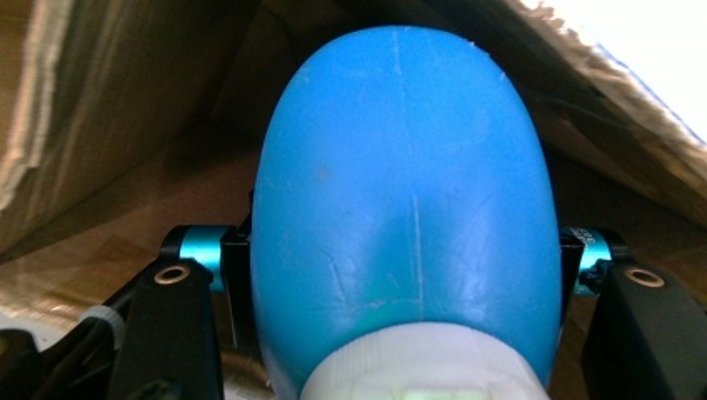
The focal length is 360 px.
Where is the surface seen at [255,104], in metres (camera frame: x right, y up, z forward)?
(-0.057, 0.056, 0.210)

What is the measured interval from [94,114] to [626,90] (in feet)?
0.34

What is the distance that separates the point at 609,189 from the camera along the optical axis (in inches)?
4.98

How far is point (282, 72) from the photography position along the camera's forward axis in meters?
0.20

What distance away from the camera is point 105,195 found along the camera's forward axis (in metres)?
0.11

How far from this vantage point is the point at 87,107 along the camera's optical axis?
0.07m

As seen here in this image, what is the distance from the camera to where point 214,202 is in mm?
135

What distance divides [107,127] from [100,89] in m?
0.02

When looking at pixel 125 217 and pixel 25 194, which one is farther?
pixel 125 217

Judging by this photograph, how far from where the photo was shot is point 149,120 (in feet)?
0.38

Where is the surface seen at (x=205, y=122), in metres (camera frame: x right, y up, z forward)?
(-0.081, 0.043, 0.198)

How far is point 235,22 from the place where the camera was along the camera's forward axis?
16.2 cm

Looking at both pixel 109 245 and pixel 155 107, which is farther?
pixel 155 107

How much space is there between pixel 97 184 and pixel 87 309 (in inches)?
2.03

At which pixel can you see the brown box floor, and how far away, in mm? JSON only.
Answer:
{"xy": [107, 232], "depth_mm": 97}

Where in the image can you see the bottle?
(401, 207)

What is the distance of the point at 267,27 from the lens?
0.20 meters

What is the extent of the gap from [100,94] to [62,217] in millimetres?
36
